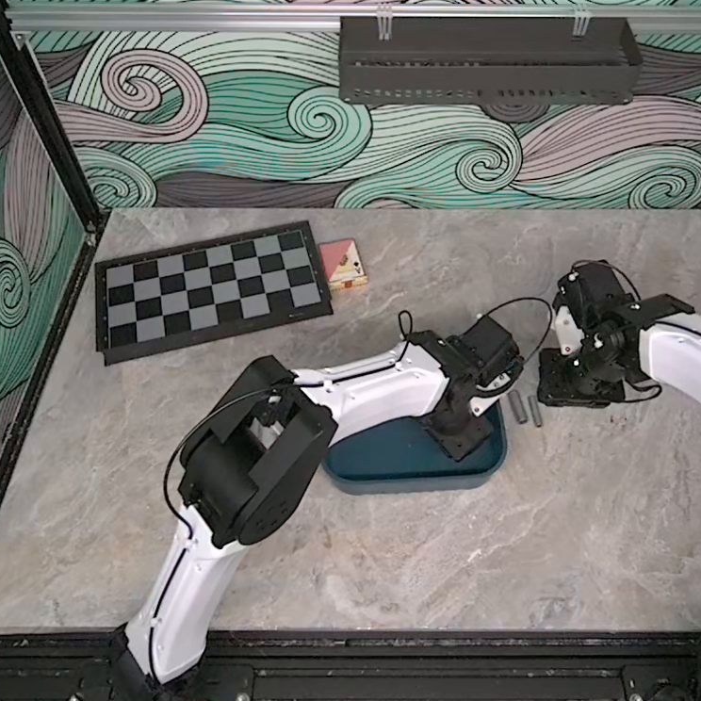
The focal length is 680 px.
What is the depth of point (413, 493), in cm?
89.4
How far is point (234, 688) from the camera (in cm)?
75.2
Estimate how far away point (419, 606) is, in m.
0.82
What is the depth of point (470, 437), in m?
0.85
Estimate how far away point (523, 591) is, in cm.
82.8
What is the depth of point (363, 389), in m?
0.60
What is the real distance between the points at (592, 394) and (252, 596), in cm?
47.1
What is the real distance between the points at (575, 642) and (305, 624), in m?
0.32
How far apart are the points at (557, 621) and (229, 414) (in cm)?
50.9
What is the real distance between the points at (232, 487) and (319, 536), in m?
0.38
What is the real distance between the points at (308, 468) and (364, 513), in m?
0.39
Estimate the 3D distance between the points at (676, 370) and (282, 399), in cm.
35.7
